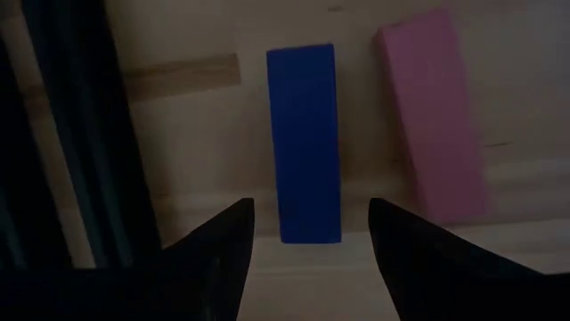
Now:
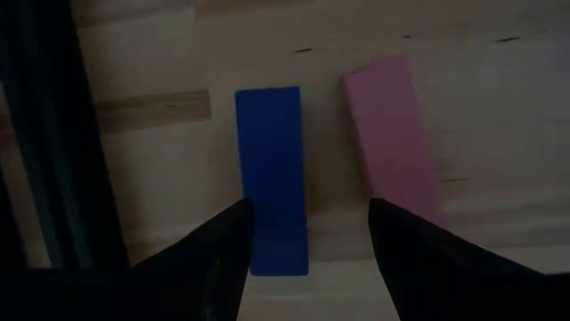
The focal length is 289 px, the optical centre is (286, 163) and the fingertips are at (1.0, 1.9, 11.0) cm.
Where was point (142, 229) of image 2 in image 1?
[170, 197]
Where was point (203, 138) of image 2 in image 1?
[232, 104]
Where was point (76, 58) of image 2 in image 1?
[104, 25]
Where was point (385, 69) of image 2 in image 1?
[425, 21]
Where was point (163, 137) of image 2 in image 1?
[191, 104]
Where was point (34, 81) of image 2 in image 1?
[65, 50]
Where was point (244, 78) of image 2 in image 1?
[274, 38]
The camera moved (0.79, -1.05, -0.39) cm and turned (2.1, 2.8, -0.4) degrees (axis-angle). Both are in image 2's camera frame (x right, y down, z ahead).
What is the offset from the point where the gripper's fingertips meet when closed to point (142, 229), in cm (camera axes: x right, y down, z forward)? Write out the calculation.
In image 1: (170, 197)
Lens distortion: small
Corrected for the turn = (170, 197) rotated by (-2.1, -2.8, 0.4) degrees = (152, 208)
Shift in y = 208 - 229 = -21 px
Pixels from centre = 208 - 163 = 45 px
Depth = (focal length * move down - pixels from centre * move ahead) / shift = (289 * (-1.05) - 45 * (-0.39)) / (-21) = (-303.45 - (-17.55)) / (-21) = -285.9 / (-21) = 13.6 cm
Right of the camera = (x - centre x) * depth / focal length = (142 - 286) * 13.6 / 289 = -6.8 cm
Down from the camera = (y - centre y) * depth / focal length = (229 - 163) * 13.6 / 289 = 3.1 cm
From the fingertips = (right, down, depth) - fingertips = (-6.8, 3.1, 13.6) - (1.0, 1.9, 11.0) = (-7.8, 1.2, 2.6) cm
Would the fingertips close on that exact spot? no
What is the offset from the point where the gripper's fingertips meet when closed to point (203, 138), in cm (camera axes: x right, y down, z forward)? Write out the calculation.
In image 1: (232, 104)
Lens distortion: small
Corrected for the turn = (232, 104) rotated by (-2.1, -2.8, 0.4) degrees = (218, 114)
Shift in y = 114 - 138 = -24 px
Pixels from centre = 114 - 163 = -49 px
Depth = (focal length * move down - pixels from centre * move ahead) / shift = (289 * (-1.05) - (-49) * (-0.39)) / (-24) = (-303.45 - 19.11) / (-24) = -322.56 / (-24) = 13.4 cm
Right of the camera = (x - centre x) * depth / focal length = (203 - 286) * 13.4 / 289 = -3.8 cm
Down from the camera = (y - centre y) * depth / focal length = (138 - 163) * 13.4 / 289 = -1.2 cm
From the fingertips = (right, down, depth) - fingertips = (-3.8, -1.2, 13.4) - (1.0, 1.9, 11.0) = (-4.8, -3.1, 2.4) cm
Would the fingertips close on that exact spot? no
